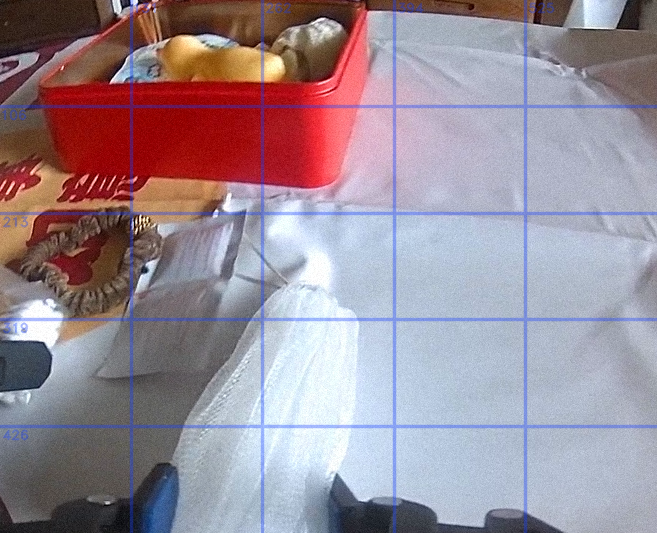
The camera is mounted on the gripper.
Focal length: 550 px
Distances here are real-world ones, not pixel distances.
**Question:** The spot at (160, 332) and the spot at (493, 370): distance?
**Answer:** 138 millimeters

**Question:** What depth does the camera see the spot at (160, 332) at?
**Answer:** 221 millimeters

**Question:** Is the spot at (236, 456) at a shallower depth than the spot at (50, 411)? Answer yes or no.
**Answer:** yes

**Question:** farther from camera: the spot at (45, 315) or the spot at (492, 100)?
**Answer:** the spot at (492, 100)

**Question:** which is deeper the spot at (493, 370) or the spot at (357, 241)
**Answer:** the spot at (357, 241)

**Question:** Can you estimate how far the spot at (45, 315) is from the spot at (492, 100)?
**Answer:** 349 millimeters

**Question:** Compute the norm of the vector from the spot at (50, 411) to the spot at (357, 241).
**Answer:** 158 millimeters

